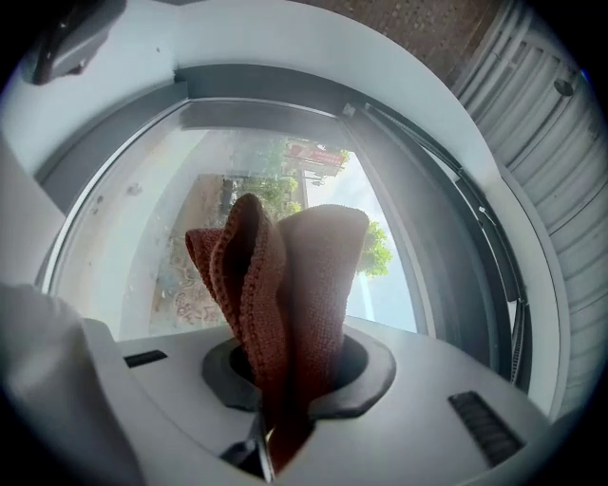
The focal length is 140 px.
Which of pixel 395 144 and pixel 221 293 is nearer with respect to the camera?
pixel 221 293

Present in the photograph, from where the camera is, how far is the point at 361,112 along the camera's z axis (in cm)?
34.5

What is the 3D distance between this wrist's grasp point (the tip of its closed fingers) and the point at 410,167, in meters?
0.29

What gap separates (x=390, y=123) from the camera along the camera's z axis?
0.30 m

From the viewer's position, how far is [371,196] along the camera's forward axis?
277 mm

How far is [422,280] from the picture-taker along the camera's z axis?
17.3 centimetres

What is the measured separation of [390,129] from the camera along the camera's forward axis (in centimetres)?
29.2

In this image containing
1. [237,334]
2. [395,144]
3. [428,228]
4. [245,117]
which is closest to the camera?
[237,334]

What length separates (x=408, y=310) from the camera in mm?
173

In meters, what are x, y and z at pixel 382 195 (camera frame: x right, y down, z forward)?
(0.160, -0.089, 0.262)

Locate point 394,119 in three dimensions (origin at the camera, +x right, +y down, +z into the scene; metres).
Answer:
(0.368, -0.481, 0.418)

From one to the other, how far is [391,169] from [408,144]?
0.10 metres

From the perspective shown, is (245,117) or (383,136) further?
(245,117)

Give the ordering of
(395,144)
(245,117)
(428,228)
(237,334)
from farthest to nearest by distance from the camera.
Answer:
(245,117), (395,144), (428,228), (237,334)

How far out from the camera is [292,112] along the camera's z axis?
16.94 inches

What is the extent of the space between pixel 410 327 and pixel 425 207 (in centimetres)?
18.4

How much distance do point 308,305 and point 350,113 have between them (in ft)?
2.11

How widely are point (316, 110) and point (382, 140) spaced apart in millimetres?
332

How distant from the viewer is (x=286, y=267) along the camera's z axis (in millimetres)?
67

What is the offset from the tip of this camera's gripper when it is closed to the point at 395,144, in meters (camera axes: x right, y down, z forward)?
(0.204, -0.254, 0.136)

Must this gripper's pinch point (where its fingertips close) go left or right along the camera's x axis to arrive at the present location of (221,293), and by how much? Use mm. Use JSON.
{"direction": "left", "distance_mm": 28}

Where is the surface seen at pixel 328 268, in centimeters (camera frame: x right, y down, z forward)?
(1.1, 1.3, 6.3)

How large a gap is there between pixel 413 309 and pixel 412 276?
0.166ft

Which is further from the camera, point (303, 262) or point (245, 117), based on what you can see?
point (245, 117)

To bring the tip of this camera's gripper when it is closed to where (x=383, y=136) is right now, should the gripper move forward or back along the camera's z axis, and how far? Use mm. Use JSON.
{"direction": "forward", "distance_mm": 166}

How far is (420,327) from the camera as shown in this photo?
15.6 cm

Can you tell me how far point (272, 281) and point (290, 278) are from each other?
10 millimetres
